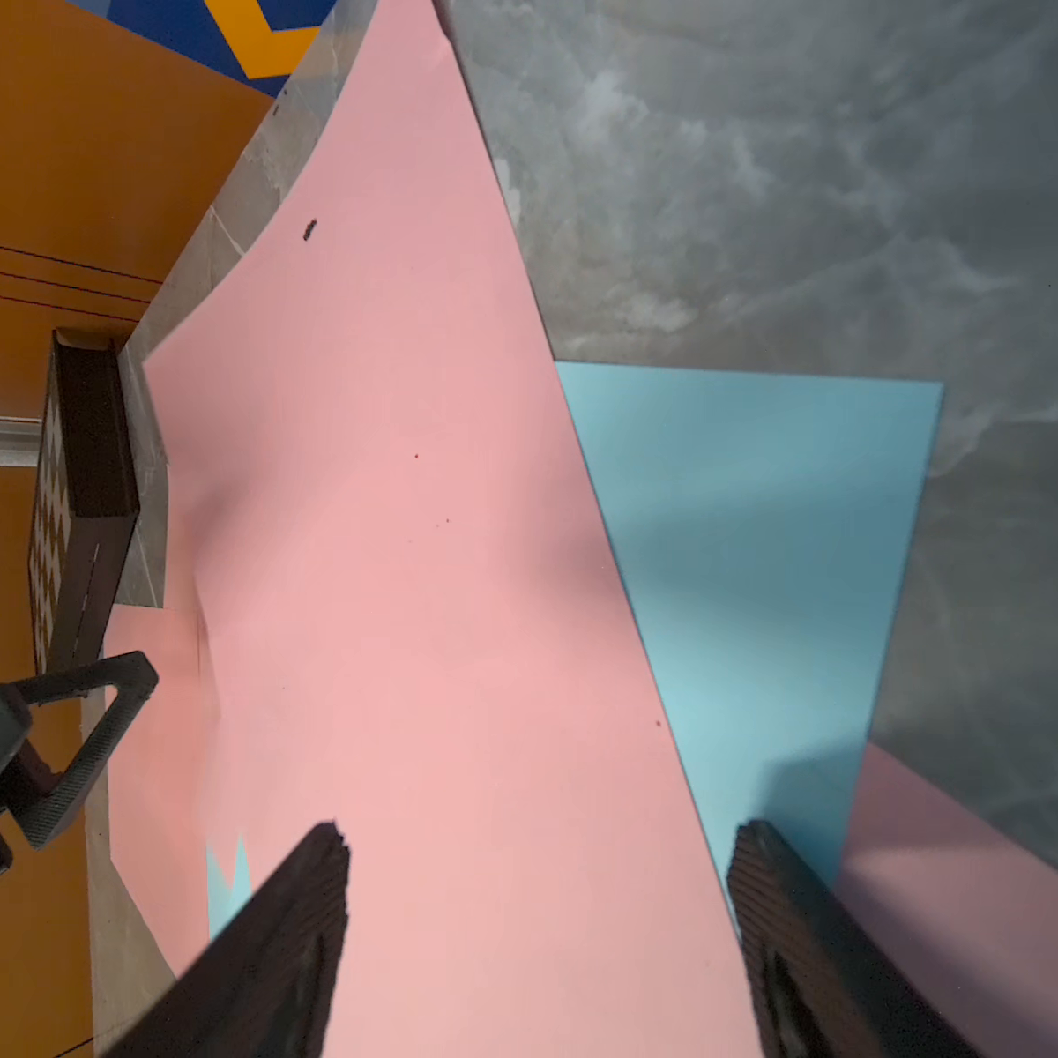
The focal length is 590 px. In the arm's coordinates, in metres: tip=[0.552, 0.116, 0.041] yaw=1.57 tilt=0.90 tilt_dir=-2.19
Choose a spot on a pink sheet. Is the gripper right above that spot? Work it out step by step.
Pink sheet: at (438, 696)
Spot straight below the gripper: (646, 799)
Offset right in the picture ≈ -0.068 m
Offset up in the picture ≈ 0.005 m
Picture right, in the arm's axes = (cos(yaw), sin(yaw)) = (cos(1.57), sin(1.57)) = (0.001, 1.000)
Picture up, in the arm's axes = (-sin(yaw), cos(yaw)) = (-1.000, 0.001)
Move = offset right × picture right + offset up × picture up = -0.068 × (0.001, 1.000) + 0.005 × (-1.000, 0.001) = (-0.005, -0.068) m
Goal = tip + move = (0.552, 0.116) + (-0.005, -0.068) = (0.547, 0.048) m
Distance to move = √((-0.005)² + (-0.068)²) = 0.068 m
Lined up (within 0.02 m)? 0.068 ≥ 0.02, so no
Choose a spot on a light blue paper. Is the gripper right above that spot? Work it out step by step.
Light blue paper: at (756, 475)
Spot straight below the gripper: (646, 799)
Offset right in the picture ≈ 0.023 m
Offset up in the picture ≈ 0.057 m
Picture right, in the arm's axes = (cos(yaw), sin(yaw)) = (cos(1.57), sin(1.57)) = (0.001, 1.000)
Picture up, in the arm's axes = (-sin(yaw), cos(yaw)) = (-1.000, 0.001)
Move = offset right × picture right + offset up × picture up = 0.023 × (0.001, 1.000) + 0.057 × (-1.000, 0.001) = (-0.057, 0.023) m
Goal = tip + move = (0.552, 0.116) + (-0.057, 0.023) = (0.495, 0.139) m
Distance to move = √((-0.057)² + 0.023²) = 0.061 m
Lined up (within 0.02 m)? 0.061 ≥ 0.02, so no
